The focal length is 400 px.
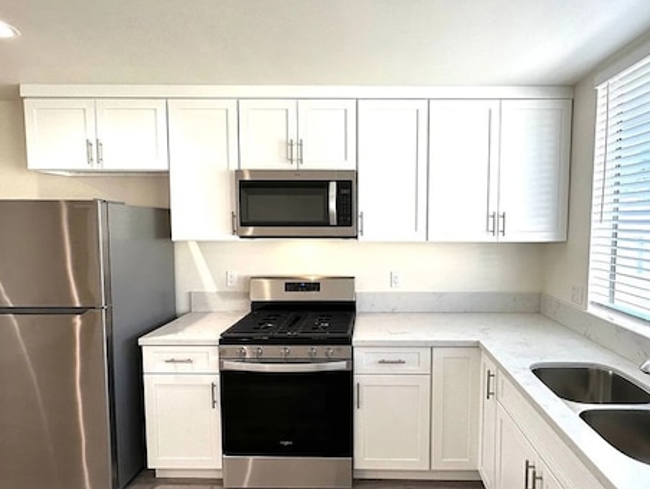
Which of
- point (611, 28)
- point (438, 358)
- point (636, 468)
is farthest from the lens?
point (438, 358)

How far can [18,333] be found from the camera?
7.52 ft

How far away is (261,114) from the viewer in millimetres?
2554

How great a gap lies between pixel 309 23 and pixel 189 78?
1.05 m

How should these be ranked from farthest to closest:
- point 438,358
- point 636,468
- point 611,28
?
point 438,358 > point 611,28 > point 636,468

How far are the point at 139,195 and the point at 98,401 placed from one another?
4.63ft

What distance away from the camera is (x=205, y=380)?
240 centimetres

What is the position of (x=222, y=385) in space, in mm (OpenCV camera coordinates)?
(-561, 802, 2356)

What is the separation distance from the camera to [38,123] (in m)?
2.67

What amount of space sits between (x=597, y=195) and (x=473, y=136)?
0.79 meters

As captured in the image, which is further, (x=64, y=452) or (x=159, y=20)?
(x=64, y=452)

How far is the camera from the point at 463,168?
246 cm

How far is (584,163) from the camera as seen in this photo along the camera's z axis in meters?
2.20

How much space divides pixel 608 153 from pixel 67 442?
129 inches

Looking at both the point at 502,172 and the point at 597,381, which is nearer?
the point at 597,381

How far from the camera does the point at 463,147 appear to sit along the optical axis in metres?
2.45

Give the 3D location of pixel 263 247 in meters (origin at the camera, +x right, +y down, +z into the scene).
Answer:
(-0.42, 0.02, 2.96)

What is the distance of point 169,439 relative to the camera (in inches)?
96.7

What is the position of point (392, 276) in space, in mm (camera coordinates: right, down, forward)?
(508, 230, 2879)

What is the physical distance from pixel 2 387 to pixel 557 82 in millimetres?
3542

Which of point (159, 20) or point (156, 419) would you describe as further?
point (156, 419)

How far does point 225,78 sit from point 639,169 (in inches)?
88.0

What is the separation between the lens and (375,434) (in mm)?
2296
